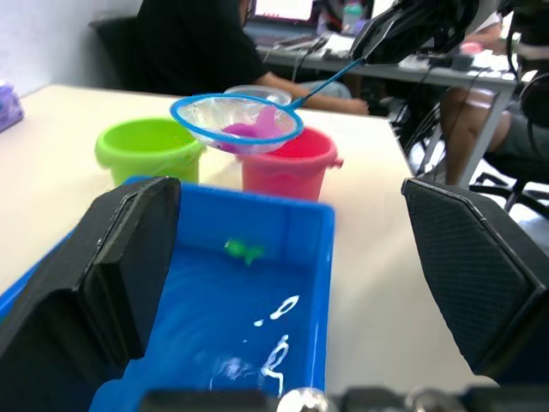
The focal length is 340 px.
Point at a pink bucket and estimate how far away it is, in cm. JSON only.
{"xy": [288, 172], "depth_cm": 33.1}
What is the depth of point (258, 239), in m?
0.309
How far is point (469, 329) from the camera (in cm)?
6.9
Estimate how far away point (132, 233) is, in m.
0.062
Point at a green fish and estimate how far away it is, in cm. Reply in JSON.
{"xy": [235, 248], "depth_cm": 31.6}
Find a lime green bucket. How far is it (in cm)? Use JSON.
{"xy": [168, 154], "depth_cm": 33.1}
